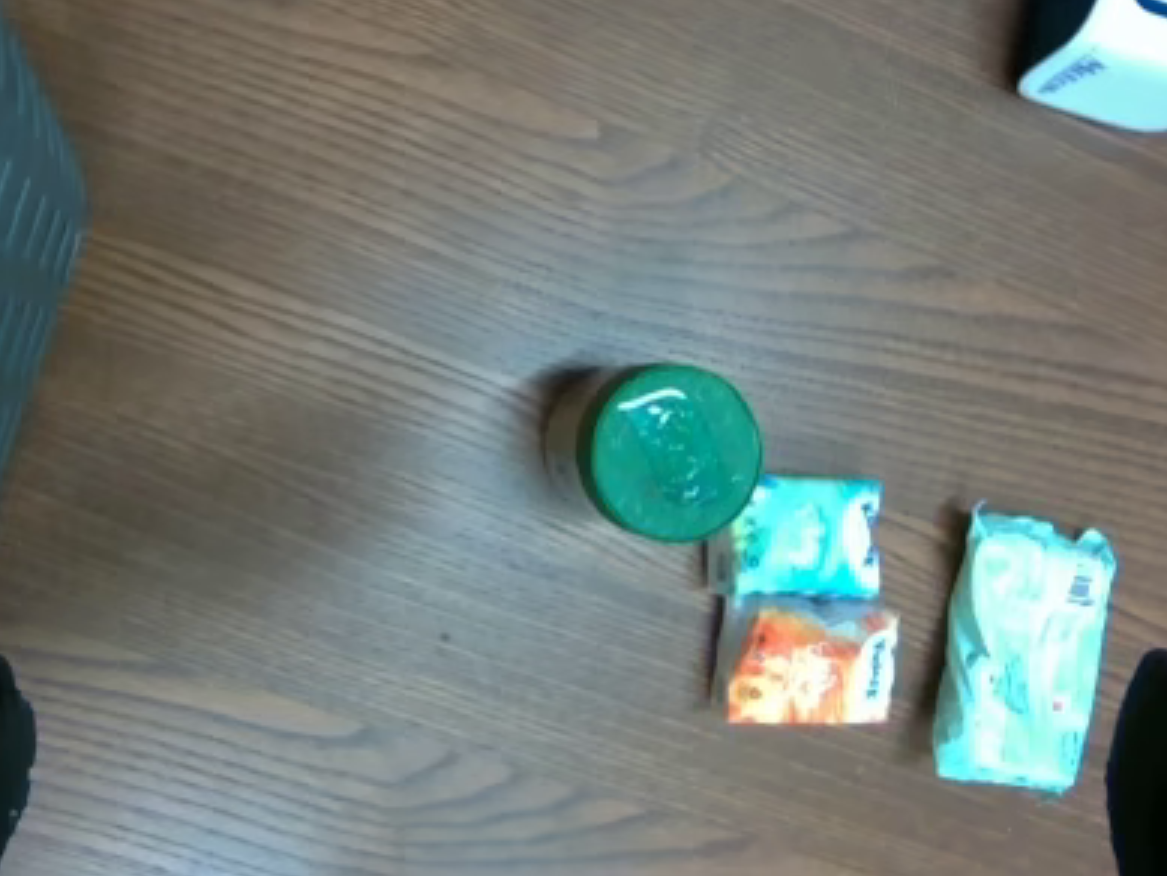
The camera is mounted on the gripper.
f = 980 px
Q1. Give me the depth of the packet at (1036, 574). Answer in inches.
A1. The depth is 17.5 in.

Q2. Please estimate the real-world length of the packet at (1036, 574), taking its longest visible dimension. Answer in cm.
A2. around 11.8 cm

